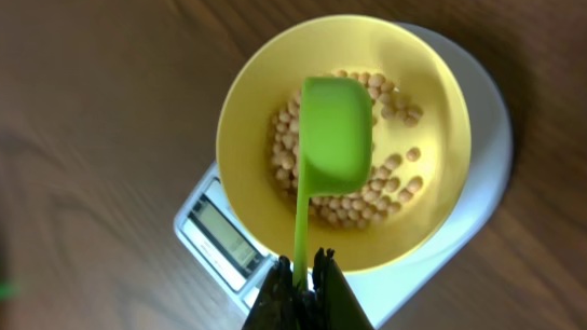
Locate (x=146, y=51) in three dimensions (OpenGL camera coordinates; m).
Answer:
(-0.126, 0.097, -0.299)

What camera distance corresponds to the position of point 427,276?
0.664 feet

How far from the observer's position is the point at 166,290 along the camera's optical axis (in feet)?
0.937

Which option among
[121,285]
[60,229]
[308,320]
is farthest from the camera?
[60,229]

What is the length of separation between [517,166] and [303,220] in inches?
6.62

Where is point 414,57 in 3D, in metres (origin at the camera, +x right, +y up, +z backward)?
(0.054, 0.048, -0.156)

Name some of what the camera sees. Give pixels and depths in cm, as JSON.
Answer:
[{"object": "beans", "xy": [382, 203], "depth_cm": 18.5}, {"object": "scoop", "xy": [336, 132], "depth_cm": 11.1}, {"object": "bowl", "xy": [439, 135], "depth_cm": 17.3}]

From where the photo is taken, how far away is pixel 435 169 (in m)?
0.178

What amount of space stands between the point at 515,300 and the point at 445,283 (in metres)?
0.039

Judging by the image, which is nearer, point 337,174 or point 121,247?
point 337,174

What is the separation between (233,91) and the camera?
0.177m

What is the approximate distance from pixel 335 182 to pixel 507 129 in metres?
0.120

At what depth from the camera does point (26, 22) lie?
34.9 centimetres

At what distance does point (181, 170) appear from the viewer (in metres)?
0.284

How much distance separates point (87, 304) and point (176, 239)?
115 mm

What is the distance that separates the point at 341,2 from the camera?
0.802 feet

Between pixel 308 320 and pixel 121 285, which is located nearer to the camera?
pixel 308 320

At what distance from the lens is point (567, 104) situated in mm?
200
